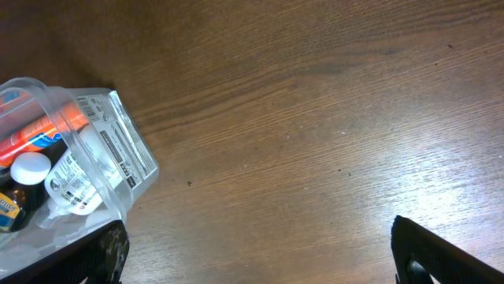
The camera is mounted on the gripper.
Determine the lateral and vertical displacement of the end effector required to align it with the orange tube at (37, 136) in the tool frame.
To center the orange tube at (37, 136) on the tool axis, the gripper moves 8.6 inches to the left and 1.3 inches down.
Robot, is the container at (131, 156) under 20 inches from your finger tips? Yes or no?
Yes.
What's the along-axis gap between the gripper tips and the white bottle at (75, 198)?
5.8 inches from the fingertips.
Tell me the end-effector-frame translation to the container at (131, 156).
Measured from the fingertips in the tool frame, the container at (131, 156) lies 4.5 inches to the left, 1.7 inches down and 5.7 inches forward.
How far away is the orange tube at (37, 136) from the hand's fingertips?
Close to 10.8 inches.
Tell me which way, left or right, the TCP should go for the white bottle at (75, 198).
For the white bottle at (75, 198), it's left.
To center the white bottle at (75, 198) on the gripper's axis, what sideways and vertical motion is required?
The gripper should go 7.4 inches to the left and 3.8 inches down.
